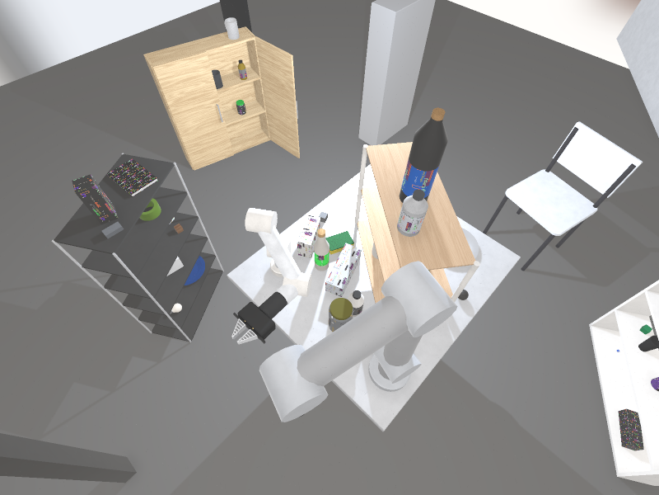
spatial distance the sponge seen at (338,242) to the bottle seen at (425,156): 0.66 meters
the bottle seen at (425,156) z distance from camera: 0.96 meters
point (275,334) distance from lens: 2.33 meters
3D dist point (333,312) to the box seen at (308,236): 0.37 meters
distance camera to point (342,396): 2.12 meters
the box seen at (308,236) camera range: 1.47 meters
